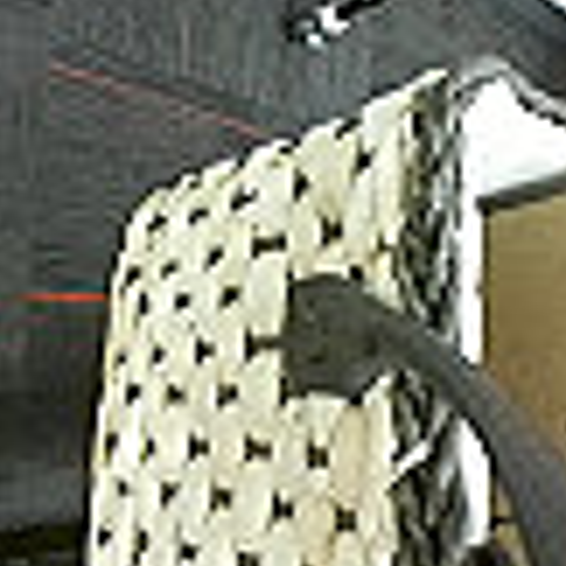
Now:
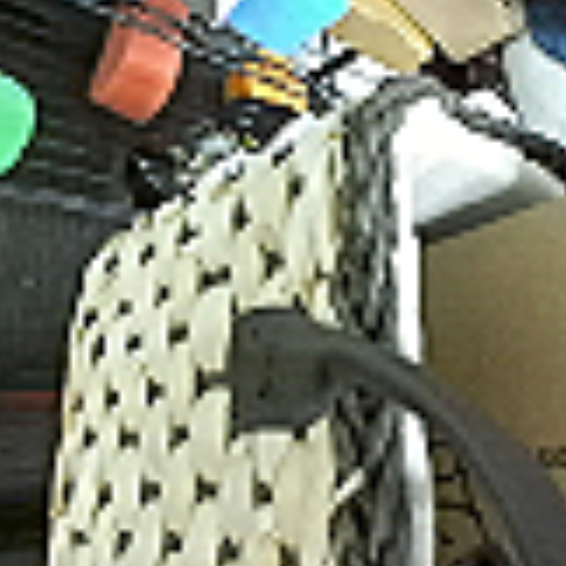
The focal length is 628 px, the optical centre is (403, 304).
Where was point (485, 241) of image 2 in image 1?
[538, 219]
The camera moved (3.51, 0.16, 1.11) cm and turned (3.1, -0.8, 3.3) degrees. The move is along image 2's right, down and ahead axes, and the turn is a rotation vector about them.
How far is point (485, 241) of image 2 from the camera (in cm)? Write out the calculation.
Same point in image 1: (538, 219)
Lens distortion: small
With the camera's turn undone = (538, 219) rotated by (-3.1, 0.8, -3.3) degrees = (542, 245)
Shift in x = 542 − 485 = 57 px
Pixels from centre = 542 − 403 = 139 px
Depth = (focal length × move right − pixels from centre × move ahead) ÷ shift = (628 × 3.51 − 139 × 1.11) ÷ 57 = (2204.28 − 154.29) ÷ 57 = 2049.99 ÷ 57 = 36.0 cm
